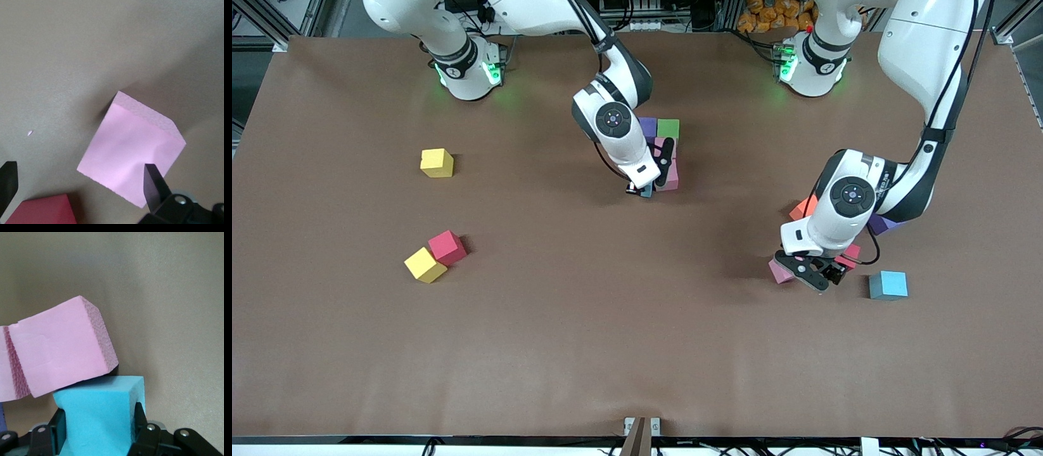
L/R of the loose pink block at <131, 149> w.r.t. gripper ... right
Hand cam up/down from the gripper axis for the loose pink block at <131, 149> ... up
